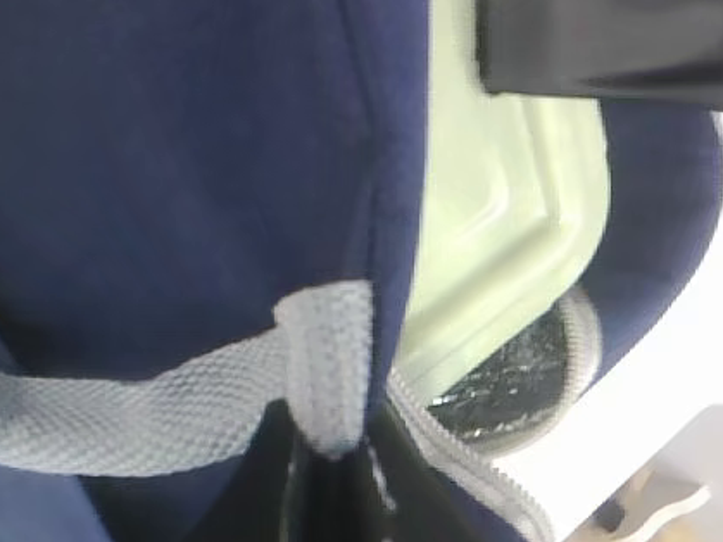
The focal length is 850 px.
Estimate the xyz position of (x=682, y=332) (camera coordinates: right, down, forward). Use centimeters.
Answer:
(17.6, 3.3, 48.2)

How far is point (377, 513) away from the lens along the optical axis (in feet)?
0.290

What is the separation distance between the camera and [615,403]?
0.445m

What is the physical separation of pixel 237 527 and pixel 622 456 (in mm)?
392

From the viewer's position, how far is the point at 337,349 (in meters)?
0.105

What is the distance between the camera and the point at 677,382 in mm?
474

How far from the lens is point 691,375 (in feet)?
1.577

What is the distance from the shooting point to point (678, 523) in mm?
1675

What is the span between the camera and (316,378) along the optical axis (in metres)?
0.104

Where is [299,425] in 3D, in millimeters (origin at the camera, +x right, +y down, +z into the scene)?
(-8, 19, 106)

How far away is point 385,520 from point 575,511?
1.177ft

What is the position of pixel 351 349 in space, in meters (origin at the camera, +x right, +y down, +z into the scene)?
(-0.001, 0.010, 0.105)

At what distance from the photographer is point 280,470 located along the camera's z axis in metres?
0.095

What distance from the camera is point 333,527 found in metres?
0.102
